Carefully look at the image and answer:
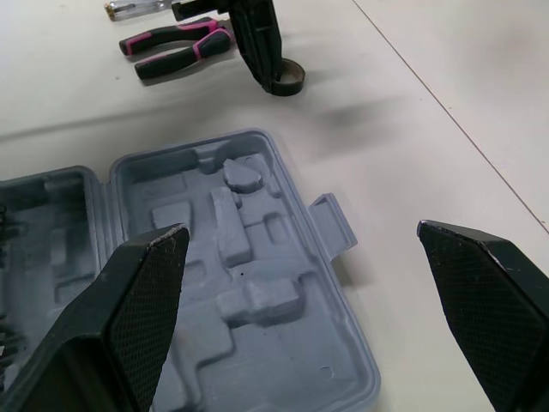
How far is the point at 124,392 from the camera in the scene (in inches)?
2.44

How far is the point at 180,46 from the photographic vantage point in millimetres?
336

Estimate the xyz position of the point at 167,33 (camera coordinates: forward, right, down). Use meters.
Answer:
(0.328, -0.108, -0.170)

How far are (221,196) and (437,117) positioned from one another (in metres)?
0.22

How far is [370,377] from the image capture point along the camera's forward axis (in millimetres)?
177

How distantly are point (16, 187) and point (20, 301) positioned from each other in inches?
2.96

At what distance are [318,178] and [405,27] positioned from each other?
0.25 meters

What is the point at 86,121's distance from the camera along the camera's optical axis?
0.909ft

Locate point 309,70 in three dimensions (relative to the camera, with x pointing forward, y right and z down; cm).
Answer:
(33.1, 3.2, -13.4)

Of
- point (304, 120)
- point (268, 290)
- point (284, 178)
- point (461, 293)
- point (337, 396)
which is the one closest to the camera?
point (461, 293)

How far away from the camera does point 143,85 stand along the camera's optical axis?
11.98 inches

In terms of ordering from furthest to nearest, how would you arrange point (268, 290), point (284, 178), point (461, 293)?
point (284, 178) → point (268, 290) → point (461, 293)

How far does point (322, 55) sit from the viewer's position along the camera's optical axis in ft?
1.14

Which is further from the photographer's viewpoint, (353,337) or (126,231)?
(126,231)

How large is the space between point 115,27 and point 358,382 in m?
0.39

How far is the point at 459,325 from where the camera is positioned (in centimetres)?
8.3

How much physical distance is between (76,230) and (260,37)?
192 millimetres

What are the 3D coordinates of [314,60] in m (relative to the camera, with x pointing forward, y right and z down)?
(0.340, 0.038, -0.148)

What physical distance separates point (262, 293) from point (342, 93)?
0.687ft

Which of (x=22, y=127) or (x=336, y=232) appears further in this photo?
(x=22, y=127)

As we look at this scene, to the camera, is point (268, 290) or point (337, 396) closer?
point (337, 396)

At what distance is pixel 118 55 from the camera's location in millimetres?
323

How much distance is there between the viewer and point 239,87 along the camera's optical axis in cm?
31.1
